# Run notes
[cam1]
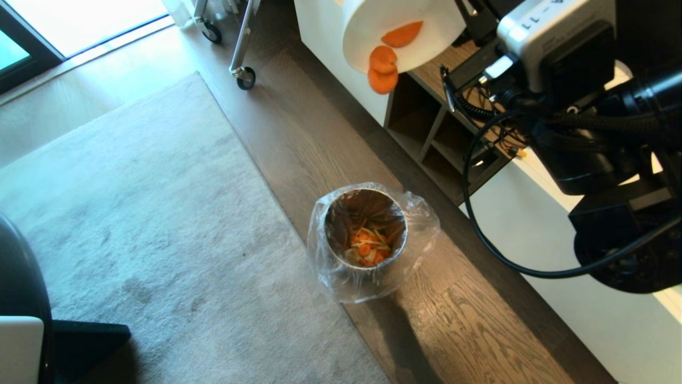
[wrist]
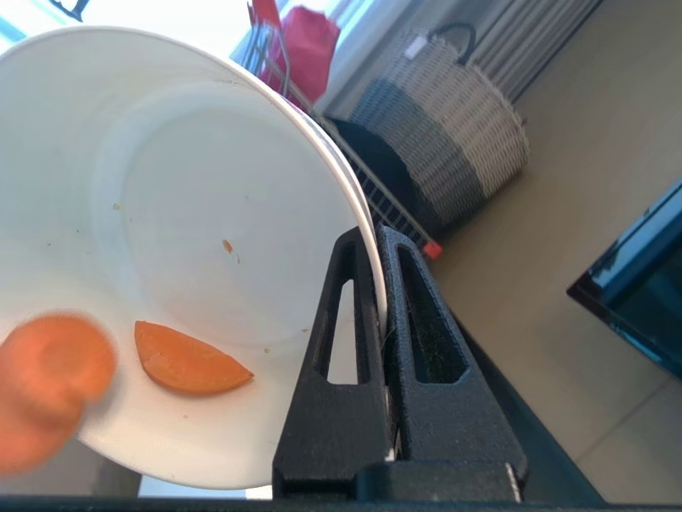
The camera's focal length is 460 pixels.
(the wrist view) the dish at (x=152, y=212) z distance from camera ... 15.4 cm
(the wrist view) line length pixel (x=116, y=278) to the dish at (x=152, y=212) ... 2.7 cm
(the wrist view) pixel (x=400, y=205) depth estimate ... 94.8 cm
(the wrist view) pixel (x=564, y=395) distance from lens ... 73.3 cm
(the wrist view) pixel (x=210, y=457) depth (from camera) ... 14.8 cm
